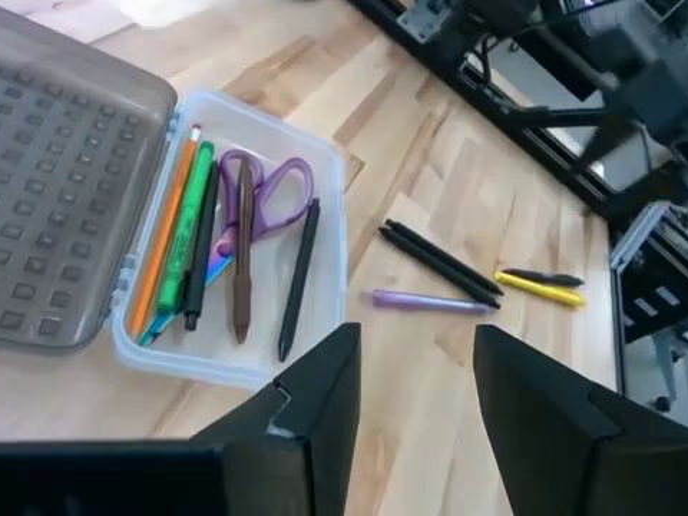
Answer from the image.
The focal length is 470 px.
Q: The purple-handled scissors at pixel (265, 187): which way does the purple pen at pixel (432, 300) have to move to get there, right or left?
A: left
Q: Compared with the yellow pen at pixel (551, 293), is the purple pen at pixel (432, 300) further right or left in the photo?
A: left
Q: Please state whether the purple pen at pixel (432, 300) is down or up from the purple-handled scissors at pixel (265, 187) in the image frame.
A: down
